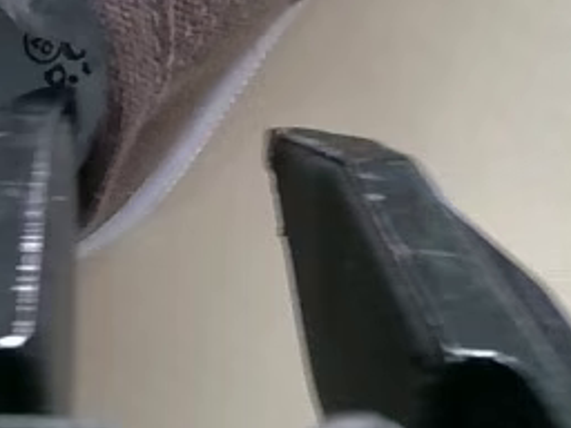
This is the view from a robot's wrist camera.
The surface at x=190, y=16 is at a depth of 8.4 cm.
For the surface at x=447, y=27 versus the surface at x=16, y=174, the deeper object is the surface at x=447, y=27.
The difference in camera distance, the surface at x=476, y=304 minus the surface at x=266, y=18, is -2.4 cm.
